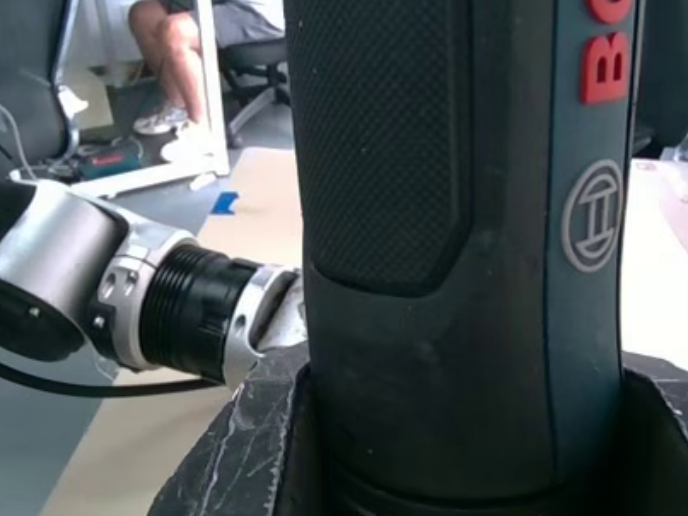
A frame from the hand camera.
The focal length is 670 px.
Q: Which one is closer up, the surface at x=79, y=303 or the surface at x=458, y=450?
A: The surface at x=458, y=450.
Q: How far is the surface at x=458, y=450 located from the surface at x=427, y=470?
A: 0.2 in.
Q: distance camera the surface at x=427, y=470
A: 2.8 in.
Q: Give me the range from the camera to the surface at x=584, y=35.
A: 2.3 in.
